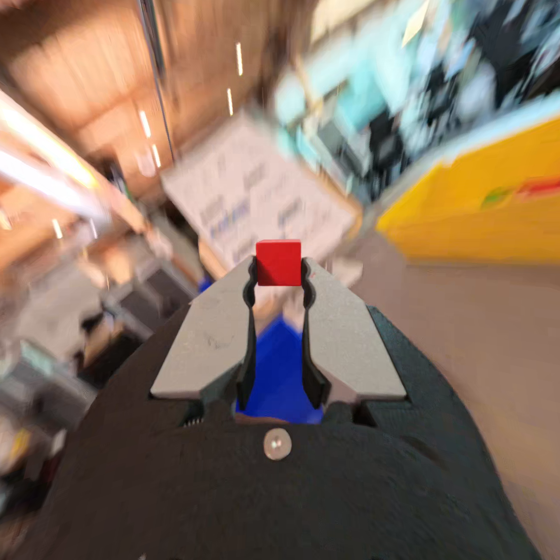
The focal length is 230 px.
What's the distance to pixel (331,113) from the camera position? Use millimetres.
1024 millimetres.
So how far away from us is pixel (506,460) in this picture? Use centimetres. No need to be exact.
19 centimetres.
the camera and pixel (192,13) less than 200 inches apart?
Yes.
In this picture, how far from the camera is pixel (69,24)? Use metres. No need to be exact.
2.17 metres.
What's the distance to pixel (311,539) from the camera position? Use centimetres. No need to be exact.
4 centimetres.
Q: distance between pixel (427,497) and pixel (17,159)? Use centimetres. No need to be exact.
341 centimetres.
